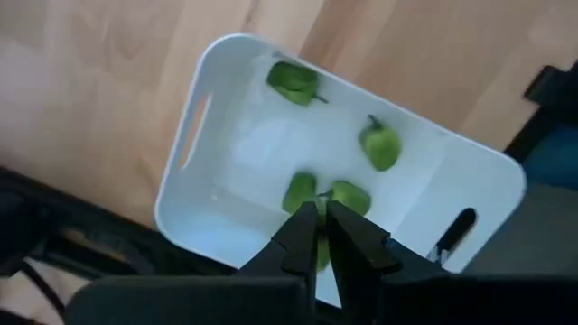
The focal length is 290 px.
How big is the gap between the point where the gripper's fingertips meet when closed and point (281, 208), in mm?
162

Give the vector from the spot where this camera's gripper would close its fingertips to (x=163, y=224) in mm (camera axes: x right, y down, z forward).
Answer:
(-92, 18, 76)

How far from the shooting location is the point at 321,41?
0.218m

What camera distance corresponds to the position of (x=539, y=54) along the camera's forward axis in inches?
8.32

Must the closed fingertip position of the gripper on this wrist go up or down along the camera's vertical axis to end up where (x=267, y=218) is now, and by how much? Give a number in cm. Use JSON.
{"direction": "down", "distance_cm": 3.0}

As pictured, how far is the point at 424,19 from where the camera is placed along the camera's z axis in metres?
0.208

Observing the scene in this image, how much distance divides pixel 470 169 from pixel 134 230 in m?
0.305

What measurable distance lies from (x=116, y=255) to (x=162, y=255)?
5.2cm

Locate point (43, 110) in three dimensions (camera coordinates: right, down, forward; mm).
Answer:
(-216, -48, 252)

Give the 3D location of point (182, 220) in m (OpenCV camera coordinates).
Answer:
(-0.076, 0.039, 0.204)

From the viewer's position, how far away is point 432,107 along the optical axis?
0.755 ft

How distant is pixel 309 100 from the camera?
0.225 metres

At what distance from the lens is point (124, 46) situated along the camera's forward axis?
0.750 ft

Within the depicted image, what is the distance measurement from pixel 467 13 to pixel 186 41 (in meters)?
0.207

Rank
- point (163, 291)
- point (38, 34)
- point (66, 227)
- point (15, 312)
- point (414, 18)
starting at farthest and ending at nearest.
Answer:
point (15, 312) > point (66, 227) > point (38, 34) > point (414, 18) > point (163, 291)

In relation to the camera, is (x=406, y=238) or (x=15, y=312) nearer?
(x=406, y=238)

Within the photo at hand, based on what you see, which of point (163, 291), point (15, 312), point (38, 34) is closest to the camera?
point (163, 291)

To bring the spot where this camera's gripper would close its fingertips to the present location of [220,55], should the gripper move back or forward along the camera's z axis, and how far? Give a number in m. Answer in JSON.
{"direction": "forward", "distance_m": 0.048}

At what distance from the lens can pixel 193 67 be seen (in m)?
0.231

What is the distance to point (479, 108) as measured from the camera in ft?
0.748

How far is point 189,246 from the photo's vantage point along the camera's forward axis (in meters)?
0.195

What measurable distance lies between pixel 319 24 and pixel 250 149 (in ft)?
0.368

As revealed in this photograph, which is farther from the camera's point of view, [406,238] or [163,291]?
[406,238]

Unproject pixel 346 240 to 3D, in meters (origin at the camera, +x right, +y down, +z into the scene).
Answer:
(0.014, 0.020, 0.077)

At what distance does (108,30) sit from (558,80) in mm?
341

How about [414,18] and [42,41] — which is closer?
[414,18]

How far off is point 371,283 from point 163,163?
0.243 metres
